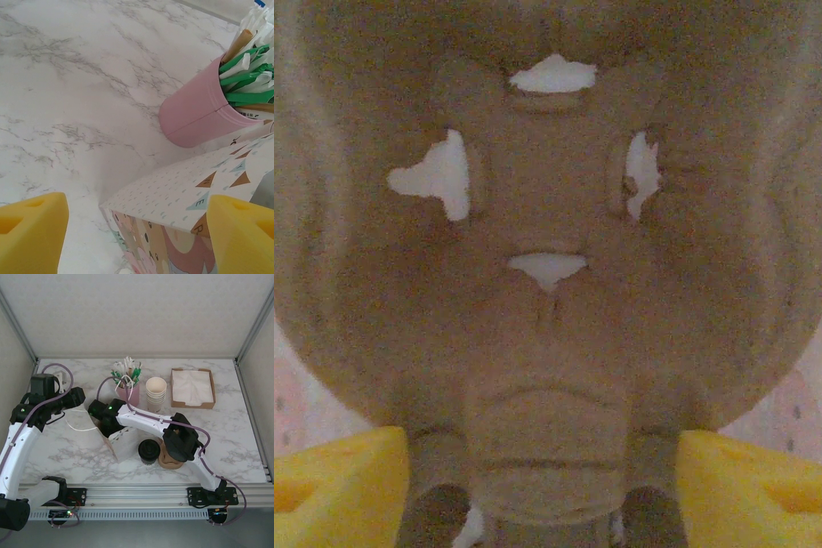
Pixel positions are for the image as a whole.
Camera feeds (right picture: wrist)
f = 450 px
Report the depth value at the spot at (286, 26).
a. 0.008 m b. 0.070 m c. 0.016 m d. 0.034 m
b
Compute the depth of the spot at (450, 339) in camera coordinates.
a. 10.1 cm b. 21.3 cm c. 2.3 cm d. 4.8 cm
a
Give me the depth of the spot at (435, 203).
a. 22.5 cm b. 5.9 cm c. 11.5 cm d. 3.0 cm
c
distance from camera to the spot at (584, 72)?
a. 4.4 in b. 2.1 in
a
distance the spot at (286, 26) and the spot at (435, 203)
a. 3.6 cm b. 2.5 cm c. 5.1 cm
c
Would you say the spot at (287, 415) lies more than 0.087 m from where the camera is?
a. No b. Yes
b
